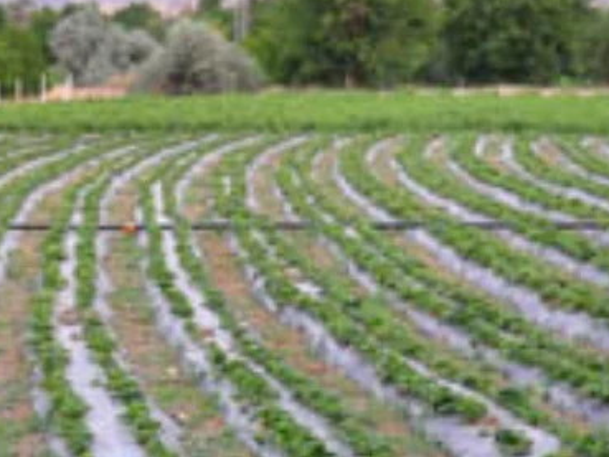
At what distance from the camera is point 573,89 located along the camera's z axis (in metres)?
73.6

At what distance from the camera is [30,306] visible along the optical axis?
62.3 ft

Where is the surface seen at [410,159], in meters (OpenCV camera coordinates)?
(2.49, -1.64, 38.96)

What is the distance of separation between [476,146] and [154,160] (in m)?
9.50

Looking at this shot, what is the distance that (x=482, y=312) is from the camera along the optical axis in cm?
1786

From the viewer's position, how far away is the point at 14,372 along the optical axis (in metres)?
15.6

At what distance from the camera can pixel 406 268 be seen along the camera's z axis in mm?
21200

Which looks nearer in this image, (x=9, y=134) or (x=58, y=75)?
(x=9, y=134)

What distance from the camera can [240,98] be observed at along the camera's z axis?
63949 millimetres

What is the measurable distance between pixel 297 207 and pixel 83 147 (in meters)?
16.7

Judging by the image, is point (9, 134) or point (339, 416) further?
point (9, 134)

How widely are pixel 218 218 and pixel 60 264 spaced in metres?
5.95

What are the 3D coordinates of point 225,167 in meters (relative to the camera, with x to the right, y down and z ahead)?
(-1.86, -1.41, 37.02)

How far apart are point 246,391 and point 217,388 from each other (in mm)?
650

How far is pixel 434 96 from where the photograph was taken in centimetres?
6560

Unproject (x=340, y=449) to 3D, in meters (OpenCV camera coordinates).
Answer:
(0.29, 1.75, 12.58)

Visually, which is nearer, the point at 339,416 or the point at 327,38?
the point at 339,416

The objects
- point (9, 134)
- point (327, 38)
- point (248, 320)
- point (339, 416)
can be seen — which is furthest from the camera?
point (327, 38)

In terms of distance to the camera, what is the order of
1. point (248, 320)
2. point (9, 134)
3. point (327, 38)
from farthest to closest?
point (327, 38)
point (9, 134)
point (248, 320)

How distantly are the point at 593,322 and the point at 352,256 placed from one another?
534 cm

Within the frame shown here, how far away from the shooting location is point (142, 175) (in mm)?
35651

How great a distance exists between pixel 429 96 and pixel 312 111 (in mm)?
11250

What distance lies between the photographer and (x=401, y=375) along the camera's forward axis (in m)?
14.6
